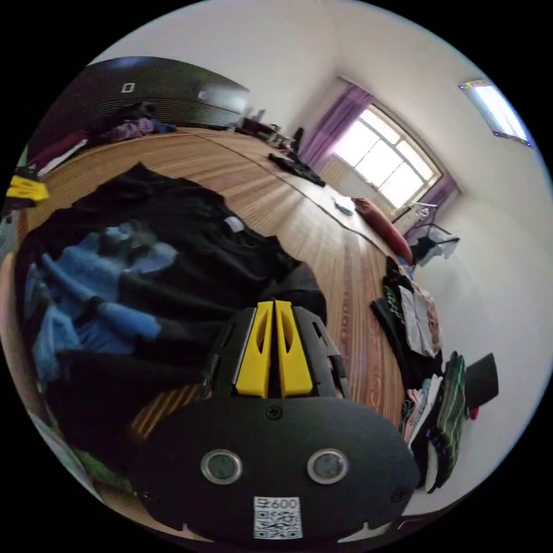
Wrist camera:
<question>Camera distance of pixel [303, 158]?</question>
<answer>131.5 inches</answer>
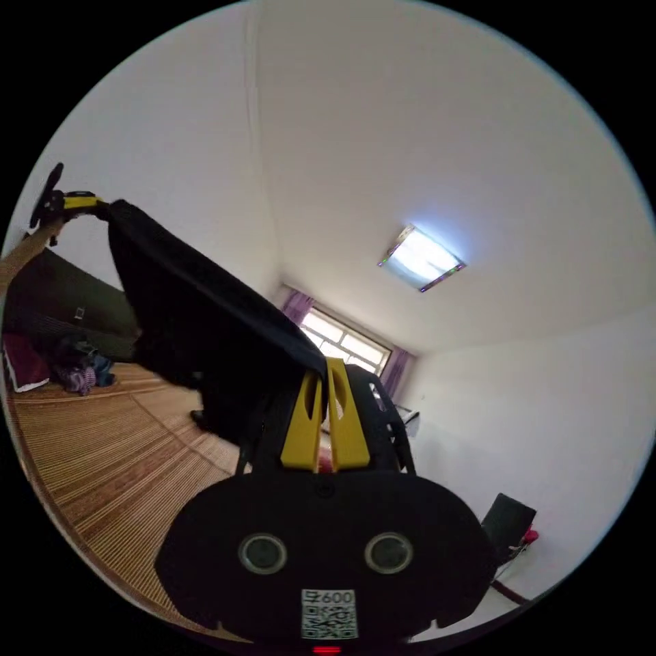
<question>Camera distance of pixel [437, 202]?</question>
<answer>52.2 inches</answer>
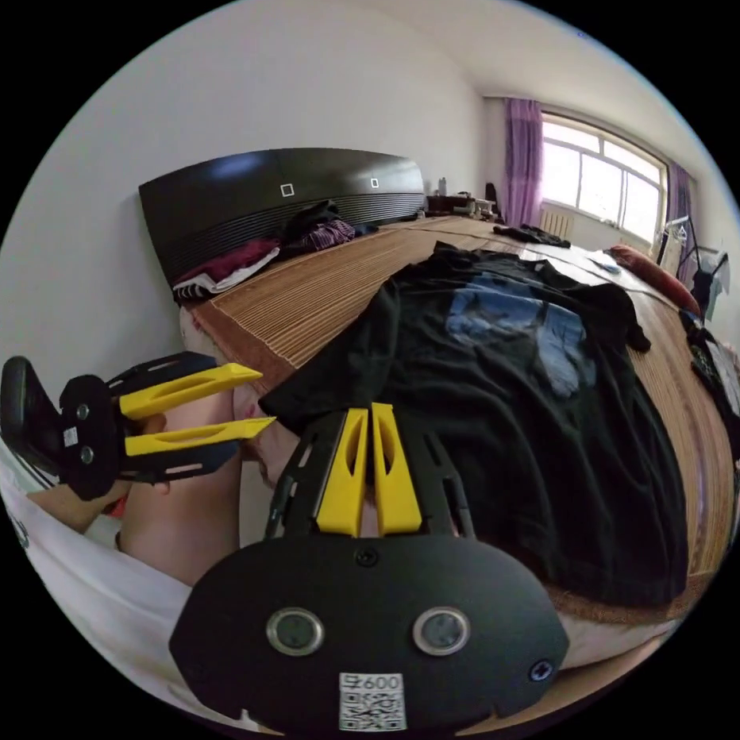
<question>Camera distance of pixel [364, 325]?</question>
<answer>13.7 inches</answer>
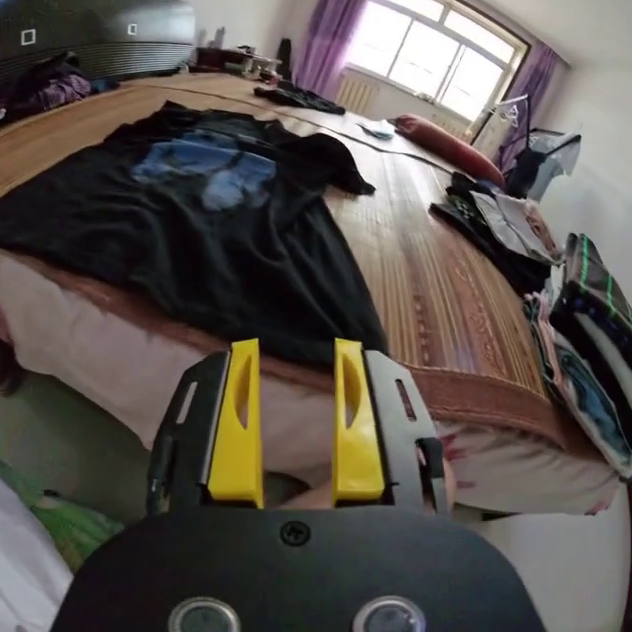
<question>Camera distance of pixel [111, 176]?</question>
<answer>15.0 inches</answer>
